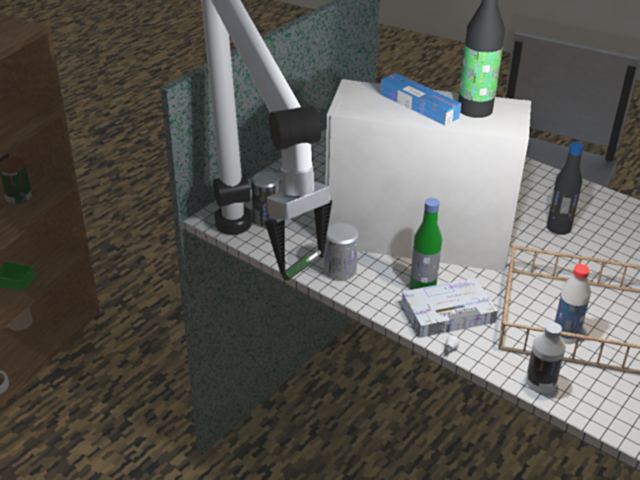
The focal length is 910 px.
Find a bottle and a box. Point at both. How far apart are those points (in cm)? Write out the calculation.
Bottle: at (546, 359), depth ≈ 172.2 cm
Box: at (420, 99), depth ≈ 191.4 cm
Difference in the image plane ≈ 56.2 cm
Depth difference = 191.4 - 172.2 = 19.2 cm
Straight-line distance = √(difference in the image plane² + depth difference²) = √(56.2² + 19.2²) = 59.4 cm
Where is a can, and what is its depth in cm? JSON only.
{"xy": [260, 193], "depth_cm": 212.5}
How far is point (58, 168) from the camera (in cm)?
285.7
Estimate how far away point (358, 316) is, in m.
1.96
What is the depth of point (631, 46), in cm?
458.1
